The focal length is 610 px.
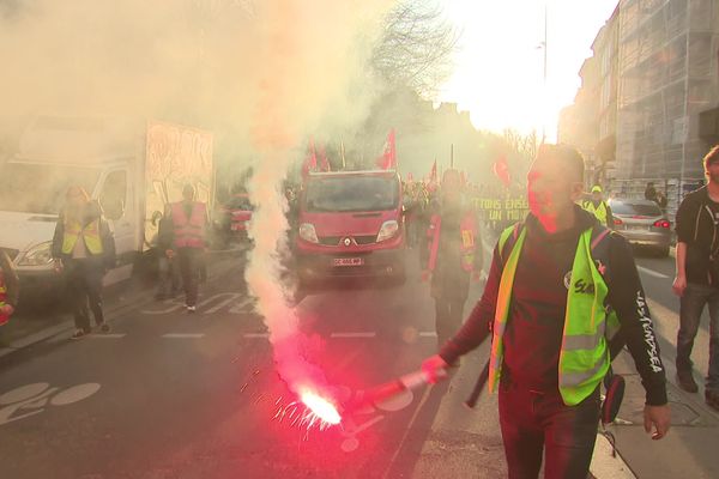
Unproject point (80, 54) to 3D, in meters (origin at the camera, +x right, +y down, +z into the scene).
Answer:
(-3.38, -2.25, 7.43)

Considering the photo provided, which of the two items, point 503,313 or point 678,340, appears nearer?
point 503,313

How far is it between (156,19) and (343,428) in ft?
18.3

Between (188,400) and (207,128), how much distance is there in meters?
8.20

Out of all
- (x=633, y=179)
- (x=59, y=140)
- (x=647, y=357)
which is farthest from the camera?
(x=633, y=179)

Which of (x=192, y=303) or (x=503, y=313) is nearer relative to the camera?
(x=503, y=313)

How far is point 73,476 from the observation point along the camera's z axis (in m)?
3.41

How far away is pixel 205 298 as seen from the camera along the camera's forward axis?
9.44 metres

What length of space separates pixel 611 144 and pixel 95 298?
4001 cm

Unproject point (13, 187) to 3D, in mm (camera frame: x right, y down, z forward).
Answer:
(-4843, -730, 8570)

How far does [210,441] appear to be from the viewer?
3842 mm

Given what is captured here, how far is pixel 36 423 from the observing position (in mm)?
4258

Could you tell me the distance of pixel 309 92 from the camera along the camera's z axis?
26.7 ft

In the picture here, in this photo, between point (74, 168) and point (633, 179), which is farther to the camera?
point (633, 179)

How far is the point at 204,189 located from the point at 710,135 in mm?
18021

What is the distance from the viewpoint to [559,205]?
2.21 meters

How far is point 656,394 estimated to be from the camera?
2129 mm

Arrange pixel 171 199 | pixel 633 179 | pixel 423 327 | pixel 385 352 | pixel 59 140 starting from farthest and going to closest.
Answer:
pixel 633 179, pixel 171 199, pixel 59 140, pixel 423 327, pixel 385 352

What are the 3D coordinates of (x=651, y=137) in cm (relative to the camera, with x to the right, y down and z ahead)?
(1359, -477, 2850)

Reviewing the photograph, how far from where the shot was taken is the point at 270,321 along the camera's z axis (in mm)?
7648

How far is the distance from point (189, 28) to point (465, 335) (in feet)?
21.1

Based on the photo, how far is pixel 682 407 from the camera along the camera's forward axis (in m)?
4.29

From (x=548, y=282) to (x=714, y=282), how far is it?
2964mm
